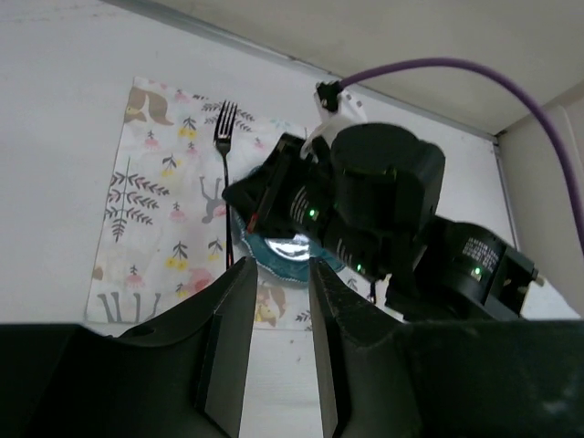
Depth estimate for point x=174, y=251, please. Close to 0.472 meters.
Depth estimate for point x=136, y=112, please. Close to 0.506 meters.
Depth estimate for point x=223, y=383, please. Close to 0.082 meters.
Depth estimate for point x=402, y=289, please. Close to 0.249 meters.
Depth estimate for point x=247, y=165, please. Close to 0.557 meters.
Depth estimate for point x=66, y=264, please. Close to 0.414 meters.
